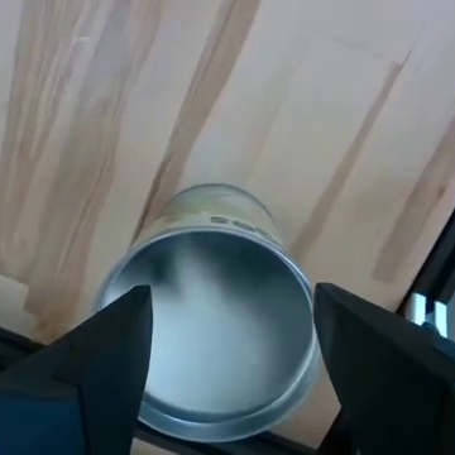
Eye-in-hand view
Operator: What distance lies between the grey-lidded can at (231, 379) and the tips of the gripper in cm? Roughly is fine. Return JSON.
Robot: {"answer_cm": 4}
